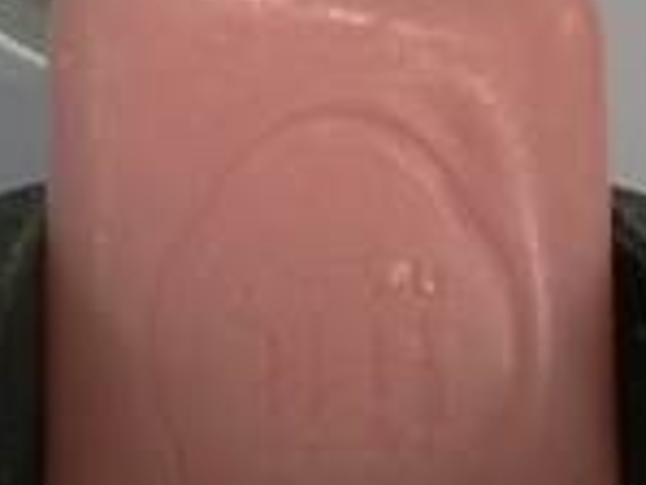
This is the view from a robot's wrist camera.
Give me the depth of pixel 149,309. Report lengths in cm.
approx. 8 centimetres
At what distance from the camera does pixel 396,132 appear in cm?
approx. 8 centimetres
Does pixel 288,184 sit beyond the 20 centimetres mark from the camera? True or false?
false
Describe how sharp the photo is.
The photo is soft and blurry, with little fine detail.
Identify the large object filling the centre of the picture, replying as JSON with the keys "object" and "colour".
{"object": "block that looks like a bar of soap", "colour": "pink"}
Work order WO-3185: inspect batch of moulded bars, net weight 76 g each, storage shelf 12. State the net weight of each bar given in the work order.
76 g each
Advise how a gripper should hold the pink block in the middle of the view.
Grip both sides gently but firmly
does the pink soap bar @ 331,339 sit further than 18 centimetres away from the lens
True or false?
false
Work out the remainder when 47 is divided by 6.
The remainder is 5, because 6 times 7 is 42 and 47 minus 42 is 5.
